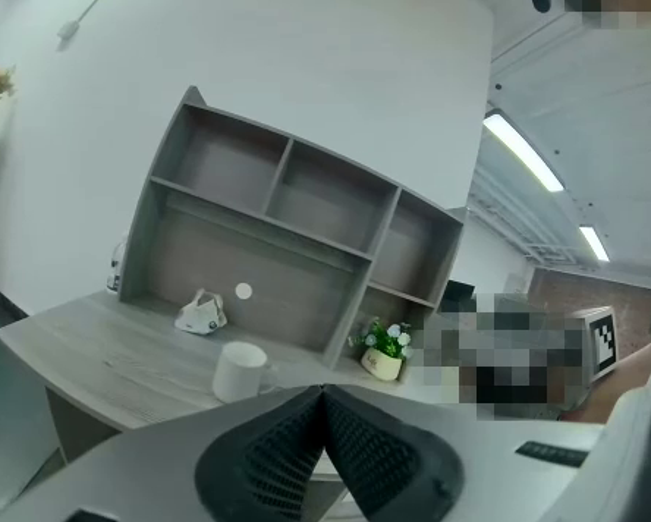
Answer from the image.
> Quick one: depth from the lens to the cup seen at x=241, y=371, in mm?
336 millimetres
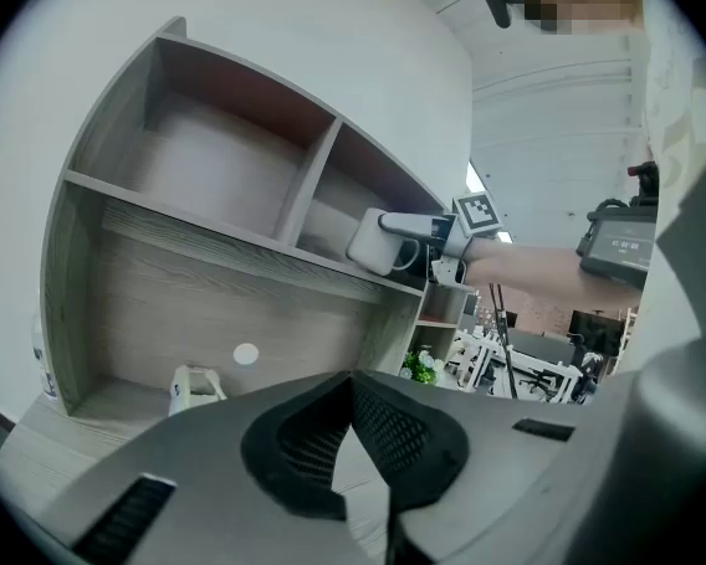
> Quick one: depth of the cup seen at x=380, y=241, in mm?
291 millimetres
